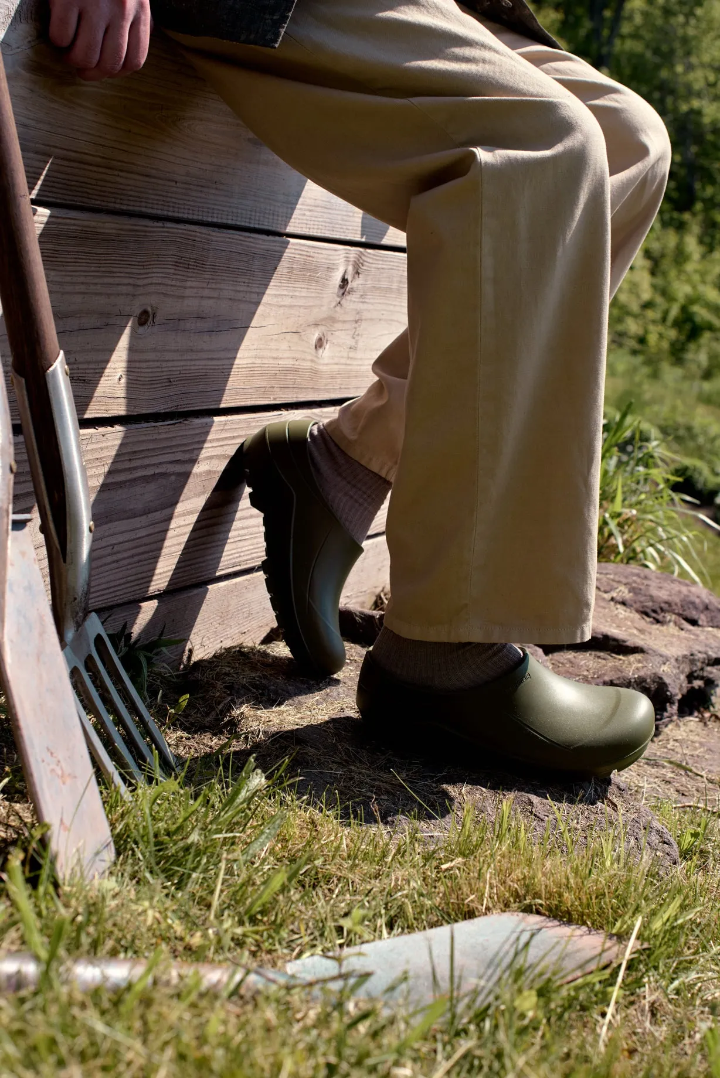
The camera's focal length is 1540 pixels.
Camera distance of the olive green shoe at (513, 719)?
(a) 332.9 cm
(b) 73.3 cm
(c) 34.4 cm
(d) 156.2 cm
d
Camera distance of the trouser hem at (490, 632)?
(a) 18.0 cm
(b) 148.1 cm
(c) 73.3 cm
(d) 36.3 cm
b
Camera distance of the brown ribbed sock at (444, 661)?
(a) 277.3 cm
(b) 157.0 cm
b
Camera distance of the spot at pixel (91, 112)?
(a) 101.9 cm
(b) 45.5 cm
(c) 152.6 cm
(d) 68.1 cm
c
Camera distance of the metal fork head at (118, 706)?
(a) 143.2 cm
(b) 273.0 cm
a
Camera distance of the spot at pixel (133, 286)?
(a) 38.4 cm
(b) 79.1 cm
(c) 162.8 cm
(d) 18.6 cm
c
